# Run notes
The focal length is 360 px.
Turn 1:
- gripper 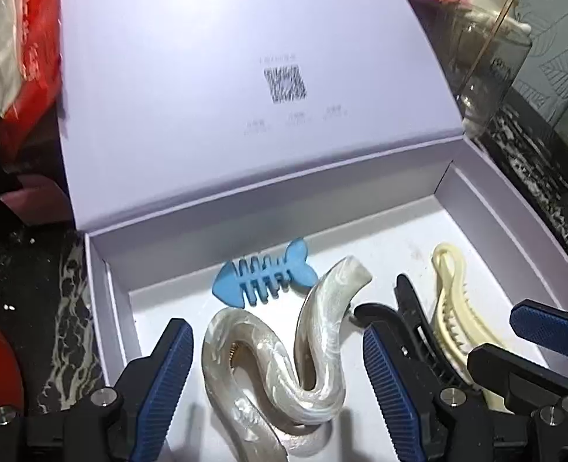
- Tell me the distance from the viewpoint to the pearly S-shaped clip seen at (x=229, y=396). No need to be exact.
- Approx. 12 centimeters.
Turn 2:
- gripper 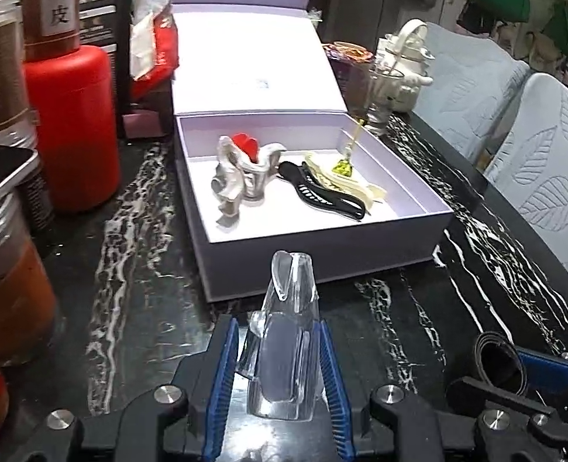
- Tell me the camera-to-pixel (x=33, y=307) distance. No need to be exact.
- Approx. 19 centimeters.
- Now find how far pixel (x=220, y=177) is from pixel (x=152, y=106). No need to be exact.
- Approx. 17 centimeters.
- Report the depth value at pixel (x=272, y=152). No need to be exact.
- Approx. 38 centimeters.
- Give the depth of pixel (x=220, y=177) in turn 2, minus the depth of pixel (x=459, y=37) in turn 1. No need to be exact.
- 13 centimeters.
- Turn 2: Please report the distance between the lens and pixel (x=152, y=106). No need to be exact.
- Approx. 43 centimeters.
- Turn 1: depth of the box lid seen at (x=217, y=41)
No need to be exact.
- Approx. 16 centimeters.
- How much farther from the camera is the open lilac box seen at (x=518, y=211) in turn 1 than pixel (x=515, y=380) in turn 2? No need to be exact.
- 3 centimeters.
